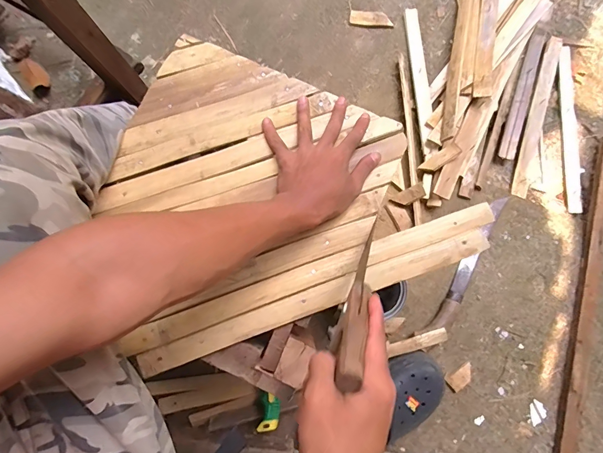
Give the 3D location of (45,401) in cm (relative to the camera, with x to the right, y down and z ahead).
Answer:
(-20.2, 13.9, 29.4)

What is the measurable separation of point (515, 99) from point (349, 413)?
82.7 centimetres

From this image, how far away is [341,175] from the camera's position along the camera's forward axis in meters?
0.445

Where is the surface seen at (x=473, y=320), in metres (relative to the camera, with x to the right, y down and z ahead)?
(0.343, 0.188, 0.737)

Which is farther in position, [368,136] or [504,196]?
[504,196]

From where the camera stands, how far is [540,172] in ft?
2.665

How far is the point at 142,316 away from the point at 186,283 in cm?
4.2

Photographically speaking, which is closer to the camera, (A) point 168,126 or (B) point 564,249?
(A) point 168,126

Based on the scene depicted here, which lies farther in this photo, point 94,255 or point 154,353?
point 154,353

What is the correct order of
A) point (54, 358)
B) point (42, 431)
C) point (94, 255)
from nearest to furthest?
point (54, 358) < point (94, 255) < point (42, 431)

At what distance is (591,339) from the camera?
2.345 ft

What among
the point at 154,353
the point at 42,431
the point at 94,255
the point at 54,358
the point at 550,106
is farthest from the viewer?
the point at 550,106

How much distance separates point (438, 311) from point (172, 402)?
53.9cm

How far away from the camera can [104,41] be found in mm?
574

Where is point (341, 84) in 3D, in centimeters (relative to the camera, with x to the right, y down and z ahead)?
(9.1, -32.0, 83.8)

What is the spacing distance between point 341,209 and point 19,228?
1.038 feet

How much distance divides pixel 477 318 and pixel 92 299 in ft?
2.344

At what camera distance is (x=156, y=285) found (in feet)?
0.858

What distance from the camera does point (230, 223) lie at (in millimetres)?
327

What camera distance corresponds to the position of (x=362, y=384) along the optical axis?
279 mm

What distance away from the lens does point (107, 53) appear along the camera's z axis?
0.592 meters

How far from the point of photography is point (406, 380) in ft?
2.137

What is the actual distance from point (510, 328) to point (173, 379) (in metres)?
0.664
